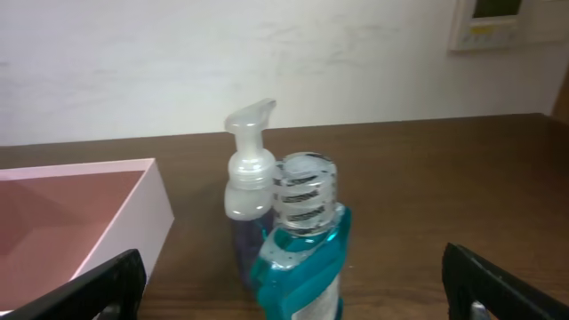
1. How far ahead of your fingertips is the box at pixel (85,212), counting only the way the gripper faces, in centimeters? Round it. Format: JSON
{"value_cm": 24}
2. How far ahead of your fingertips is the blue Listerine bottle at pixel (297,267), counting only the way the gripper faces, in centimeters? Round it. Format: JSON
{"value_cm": 4}
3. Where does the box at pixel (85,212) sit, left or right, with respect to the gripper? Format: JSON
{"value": "left"}
